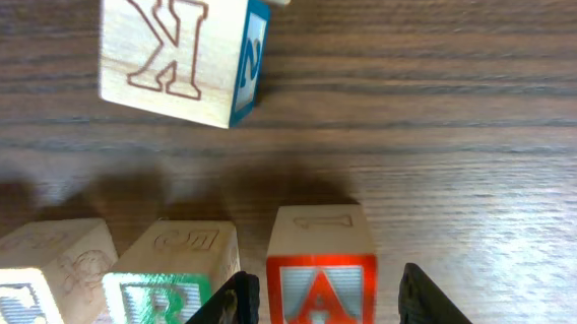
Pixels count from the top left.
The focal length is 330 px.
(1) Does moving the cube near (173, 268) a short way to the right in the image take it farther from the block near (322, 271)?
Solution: No.
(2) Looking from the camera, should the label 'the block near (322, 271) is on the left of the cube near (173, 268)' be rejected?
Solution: Yes.
